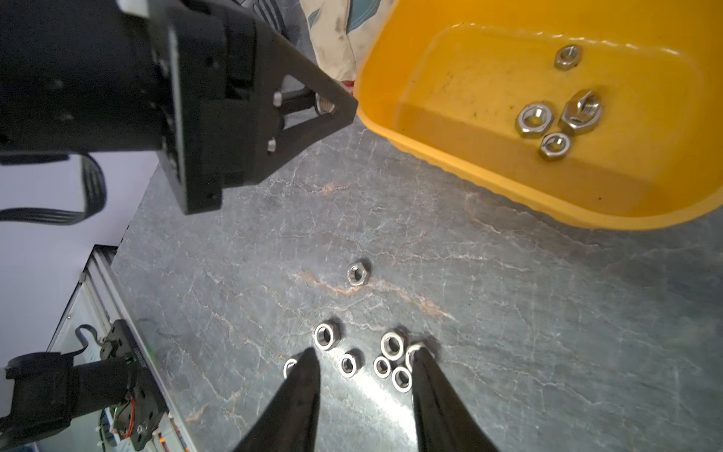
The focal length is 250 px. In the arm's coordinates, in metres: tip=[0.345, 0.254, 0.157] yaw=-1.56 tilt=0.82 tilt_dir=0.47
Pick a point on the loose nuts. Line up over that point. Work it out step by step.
Loose nuts: at (393, 344)
Where the gripper would land: (435, 323)
Offset right in the picture ≈ -0.038 m
Offset up in the picture ≈ -0.019 m
Picture right, in the arm's axes = (cos(yaw), sin(yaw)) = (cos(-1.56), sin(-1.56)) = (0.011, -1.000)
Picture up, in the arm's axes = (-sin(yaw), cos(yaw)) = (1.000, 0.011)
Move = offset right · picture right + offset up · picture up = -0.038 · (0.011, -1.000) + (-0.019) · (1.000, 0.011) = (-0.019, 0.038) m
Target = tip + move = (0.345, 0.254) + (-0.019, 0.038) = (0.326, 0.292) m
Length of the move = √((-0.019)² + 0.038²) = 0.042 m
Lined up already (within 0.02 m)? 0.042 ≥ 0.02, so no
